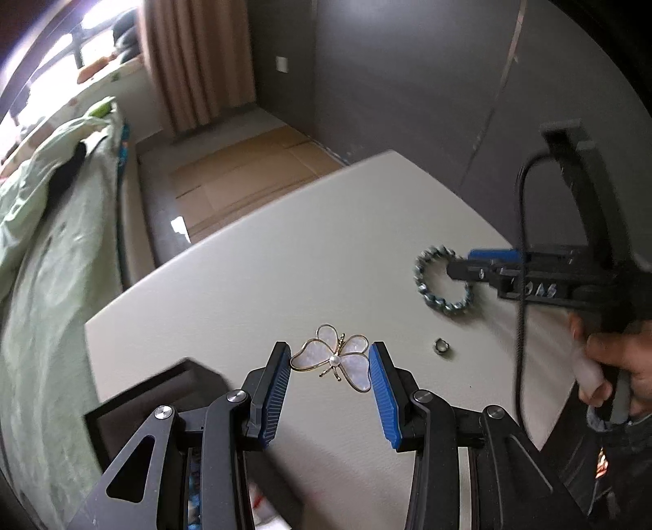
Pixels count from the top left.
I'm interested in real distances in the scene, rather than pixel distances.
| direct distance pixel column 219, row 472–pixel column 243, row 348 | 13.8 centimetres |
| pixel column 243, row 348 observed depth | 17.6 centimetres |
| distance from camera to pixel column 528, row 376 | 16.2 centimetres |
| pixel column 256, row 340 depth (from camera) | 18.0 centimetres |
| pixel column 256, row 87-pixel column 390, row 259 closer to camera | pixel column 390, row 259 |
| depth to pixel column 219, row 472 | 4.4 centimetres |
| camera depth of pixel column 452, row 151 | 53.7 centimetres |
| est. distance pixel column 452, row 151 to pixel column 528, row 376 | 59.1 centimetres |
